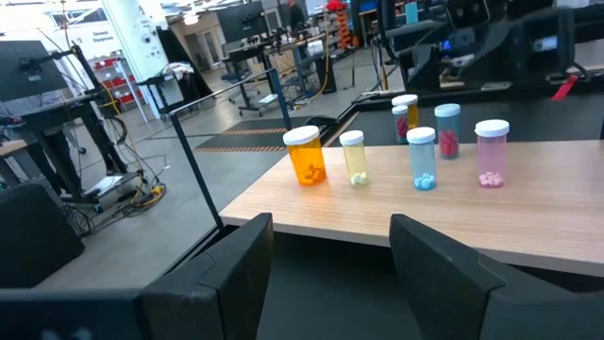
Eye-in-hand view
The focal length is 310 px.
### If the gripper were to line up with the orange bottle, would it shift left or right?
left

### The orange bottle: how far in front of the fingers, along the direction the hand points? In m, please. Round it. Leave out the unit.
0.26

